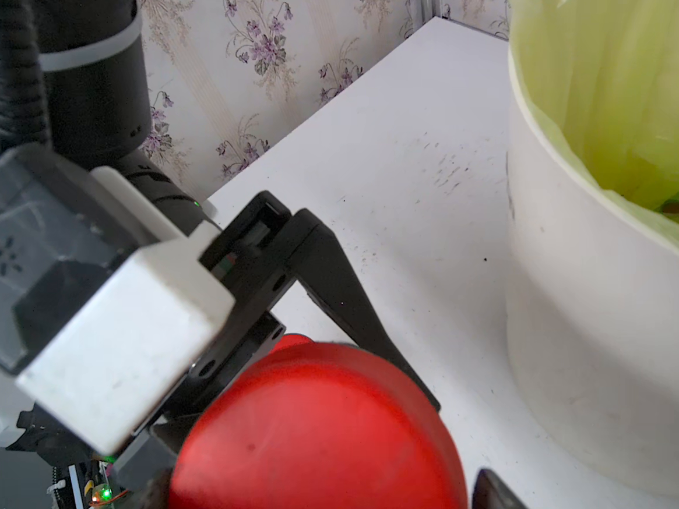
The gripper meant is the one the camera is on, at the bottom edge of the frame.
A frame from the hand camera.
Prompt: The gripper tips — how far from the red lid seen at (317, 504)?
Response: 14 mm

